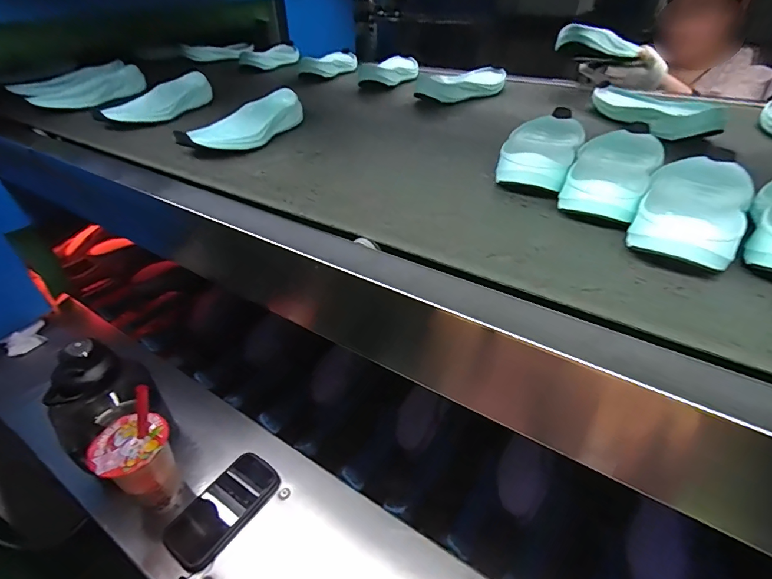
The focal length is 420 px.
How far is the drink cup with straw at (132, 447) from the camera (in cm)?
56.4
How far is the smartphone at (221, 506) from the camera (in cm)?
60.7
